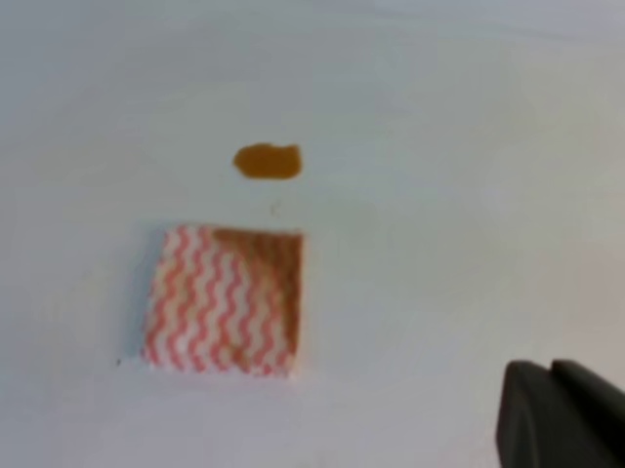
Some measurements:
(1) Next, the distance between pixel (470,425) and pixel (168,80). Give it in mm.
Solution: About 340 millimetres.
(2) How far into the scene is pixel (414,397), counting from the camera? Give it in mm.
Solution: About 328 millimetres.
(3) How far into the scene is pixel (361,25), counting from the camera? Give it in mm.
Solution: About 486 millimetres.
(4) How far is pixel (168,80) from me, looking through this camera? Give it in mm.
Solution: About 476 millimetres.
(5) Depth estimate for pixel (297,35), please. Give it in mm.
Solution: About 489 millimetres.
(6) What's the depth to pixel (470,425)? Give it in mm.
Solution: About 318 millimetres.
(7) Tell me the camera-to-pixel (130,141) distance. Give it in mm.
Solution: About 443 millimetres.
